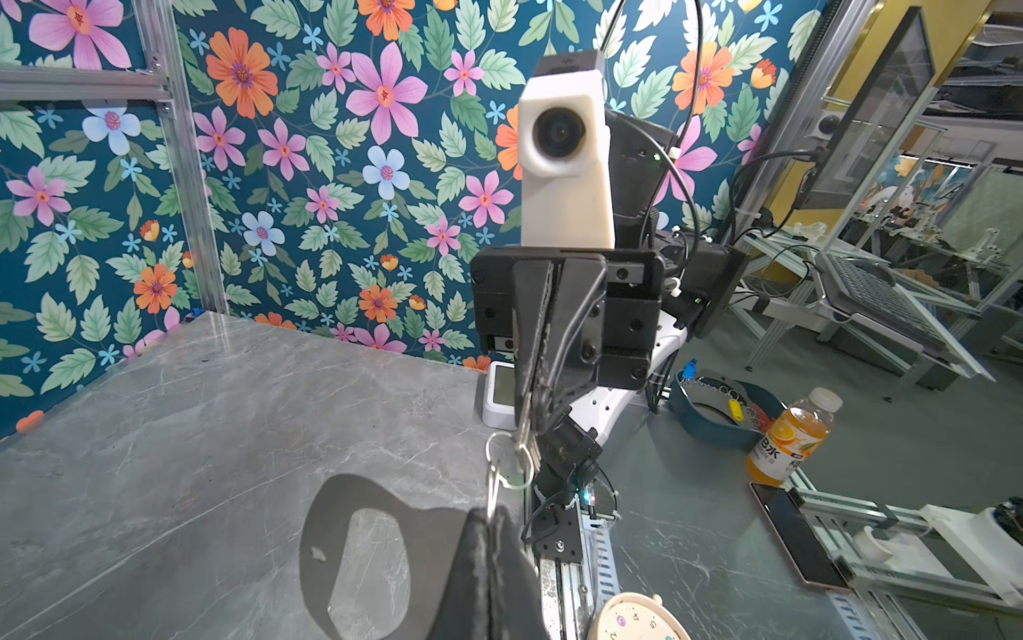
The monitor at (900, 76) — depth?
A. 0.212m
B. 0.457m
B.
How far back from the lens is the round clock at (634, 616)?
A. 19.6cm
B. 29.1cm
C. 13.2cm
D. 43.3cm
D.
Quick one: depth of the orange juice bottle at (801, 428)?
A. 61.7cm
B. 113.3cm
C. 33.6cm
A.
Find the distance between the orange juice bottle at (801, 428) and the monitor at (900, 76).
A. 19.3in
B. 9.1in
A.
